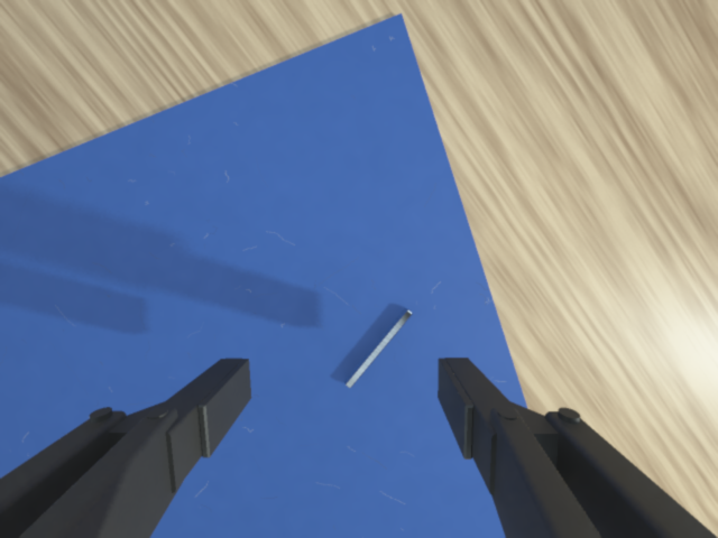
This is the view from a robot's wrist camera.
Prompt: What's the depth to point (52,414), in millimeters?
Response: 152

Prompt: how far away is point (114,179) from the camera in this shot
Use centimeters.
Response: 13.6

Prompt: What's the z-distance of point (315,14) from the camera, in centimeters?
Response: 12.9

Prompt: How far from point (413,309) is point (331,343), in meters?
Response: 0.044

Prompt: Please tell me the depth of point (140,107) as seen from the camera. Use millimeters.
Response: 134

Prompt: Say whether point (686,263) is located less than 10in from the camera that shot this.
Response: yes

